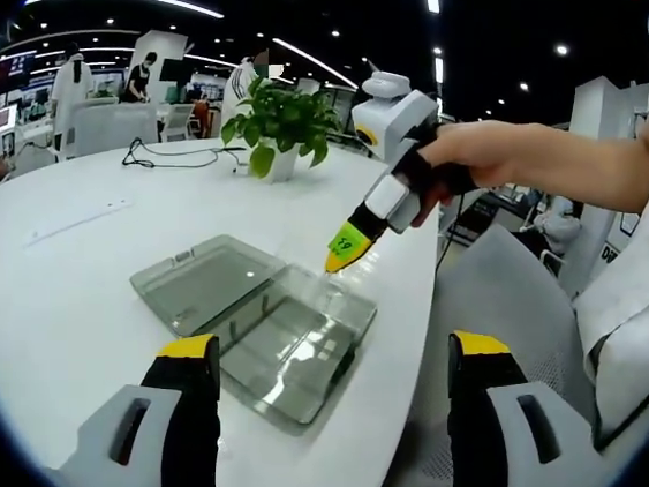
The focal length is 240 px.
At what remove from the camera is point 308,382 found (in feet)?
0.674

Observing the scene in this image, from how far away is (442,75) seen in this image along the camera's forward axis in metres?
3.539

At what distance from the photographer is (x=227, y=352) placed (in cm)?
21.0

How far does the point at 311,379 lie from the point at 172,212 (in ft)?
1.290

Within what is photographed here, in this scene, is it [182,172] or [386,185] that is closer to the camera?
[386,185]

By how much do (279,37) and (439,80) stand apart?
344.1 cm

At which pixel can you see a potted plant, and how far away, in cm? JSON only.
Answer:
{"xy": [281, 122], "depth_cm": 60.0}

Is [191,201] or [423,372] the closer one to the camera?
[423,372]

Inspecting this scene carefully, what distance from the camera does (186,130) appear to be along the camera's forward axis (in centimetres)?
247.2

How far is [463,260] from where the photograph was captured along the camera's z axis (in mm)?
394

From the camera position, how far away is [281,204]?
0.565 metres

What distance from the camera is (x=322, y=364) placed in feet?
0.751

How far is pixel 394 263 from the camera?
452 mm

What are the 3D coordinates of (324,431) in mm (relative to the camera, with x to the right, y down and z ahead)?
(-1, 163, 165)

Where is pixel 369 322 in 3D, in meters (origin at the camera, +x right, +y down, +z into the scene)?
(0.045, 0.081, 0.235)

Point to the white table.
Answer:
(62, 279)

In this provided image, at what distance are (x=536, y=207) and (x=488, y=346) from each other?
120.93 inches

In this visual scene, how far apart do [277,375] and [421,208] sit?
21.4cm

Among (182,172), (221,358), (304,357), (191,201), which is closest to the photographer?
(221,358)
